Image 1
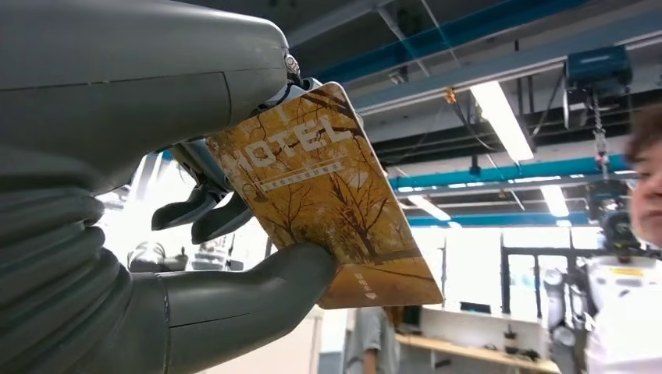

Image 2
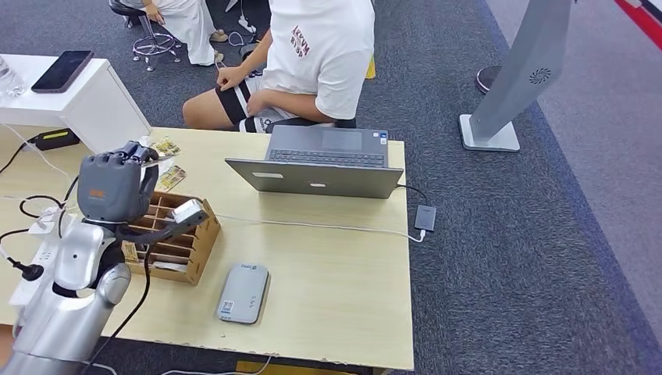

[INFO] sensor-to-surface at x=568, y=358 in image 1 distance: 1.61 m.
